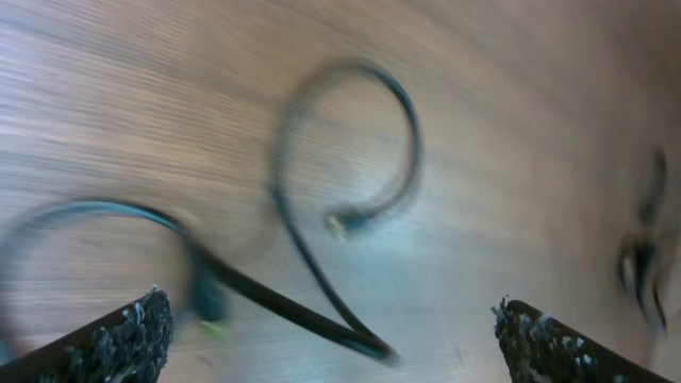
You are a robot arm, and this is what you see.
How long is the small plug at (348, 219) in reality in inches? 1.2
